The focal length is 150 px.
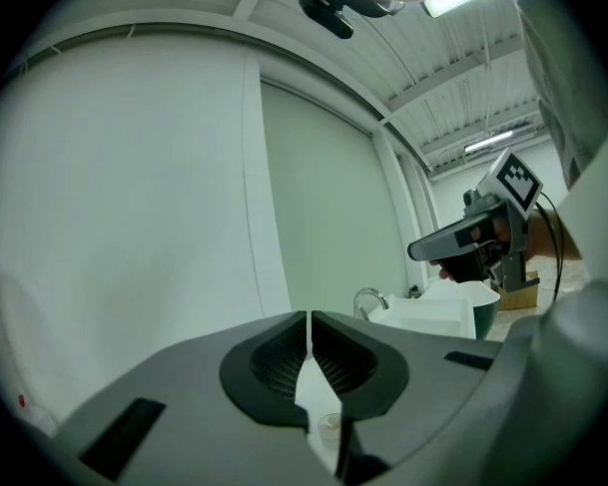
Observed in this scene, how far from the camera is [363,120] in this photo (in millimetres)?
1296

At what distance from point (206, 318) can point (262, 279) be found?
189mm

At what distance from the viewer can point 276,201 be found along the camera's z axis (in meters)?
0.674

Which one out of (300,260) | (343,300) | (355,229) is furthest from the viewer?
(355,229)

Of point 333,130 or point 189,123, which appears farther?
point 333,130

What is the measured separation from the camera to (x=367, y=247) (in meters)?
1.053

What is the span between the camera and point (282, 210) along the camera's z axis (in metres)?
0.684

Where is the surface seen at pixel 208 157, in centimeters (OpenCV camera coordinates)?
(-30.2, -26.8, 39.1)

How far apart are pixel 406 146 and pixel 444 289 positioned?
7.906 feet

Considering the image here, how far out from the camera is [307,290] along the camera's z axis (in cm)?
69.0

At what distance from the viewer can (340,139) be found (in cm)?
112.6

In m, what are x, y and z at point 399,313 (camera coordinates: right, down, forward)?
(0.542, 0.407, 0.722)

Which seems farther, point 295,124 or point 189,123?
point 295,124

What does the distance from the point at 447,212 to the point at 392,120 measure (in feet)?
11.307

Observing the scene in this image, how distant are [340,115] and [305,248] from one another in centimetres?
140.2

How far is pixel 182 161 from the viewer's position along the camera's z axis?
13.52 inches

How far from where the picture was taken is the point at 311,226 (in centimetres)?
77.2

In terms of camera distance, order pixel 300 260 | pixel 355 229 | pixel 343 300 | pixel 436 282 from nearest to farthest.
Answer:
pixel 300 260, pixel 343 300, pixel 355 229, pixel 436 282

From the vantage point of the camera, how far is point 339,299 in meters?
0.802

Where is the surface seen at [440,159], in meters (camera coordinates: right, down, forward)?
(3.398, -2.106, 2.649)

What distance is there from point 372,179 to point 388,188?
37.0cm

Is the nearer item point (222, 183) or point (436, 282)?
point (222, 183)

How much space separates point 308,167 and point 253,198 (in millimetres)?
522
